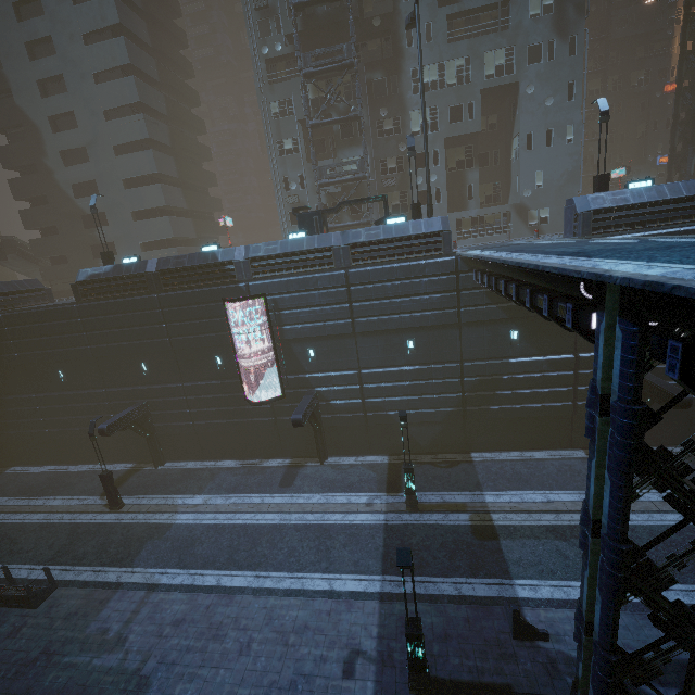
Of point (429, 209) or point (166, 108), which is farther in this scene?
point (166, 108)

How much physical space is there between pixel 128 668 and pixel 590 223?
26950mm

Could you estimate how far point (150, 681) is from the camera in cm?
1167

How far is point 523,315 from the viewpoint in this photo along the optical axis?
18.7 meters

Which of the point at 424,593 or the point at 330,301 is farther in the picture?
the point at 330,301

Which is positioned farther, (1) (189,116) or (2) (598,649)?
(1) (189,116)

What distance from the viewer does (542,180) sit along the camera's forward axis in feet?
95.8

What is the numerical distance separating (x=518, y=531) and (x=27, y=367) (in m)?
32.6

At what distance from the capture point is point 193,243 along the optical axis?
40.7 m

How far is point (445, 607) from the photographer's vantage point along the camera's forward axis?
12734 mm

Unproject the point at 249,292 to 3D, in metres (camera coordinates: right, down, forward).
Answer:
(-5.90, -3.29, 20.88)

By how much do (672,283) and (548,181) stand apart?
31.4 m

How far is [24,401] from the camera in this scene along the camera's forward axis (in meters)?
25.5

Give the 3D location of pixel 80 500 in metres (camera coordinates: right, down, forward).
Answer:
(-17.02, 9.74, 22.19)

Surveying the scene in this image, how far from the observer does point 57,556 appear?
17734mm

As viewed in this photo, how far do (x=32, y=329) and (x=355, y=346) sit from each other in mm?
22159

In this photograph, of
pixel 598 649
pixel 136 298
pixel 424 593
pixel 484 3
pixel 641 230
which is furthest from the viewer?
pixel 484 3

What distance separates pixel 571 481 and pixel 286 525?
14.9m

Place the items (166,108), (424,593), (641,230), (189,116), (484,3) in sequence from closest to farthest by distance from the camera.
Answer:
(424,593)
(641,230)
(484,3)
(166,108)
(189,116)

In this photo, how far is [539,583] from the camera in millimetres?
13133

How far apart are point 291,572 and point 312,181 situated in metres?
30.0

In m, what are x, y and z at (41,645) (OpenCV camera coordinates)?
(-11.75, 11.45, 13.35)

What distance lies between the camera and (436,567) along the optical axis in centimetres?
1435
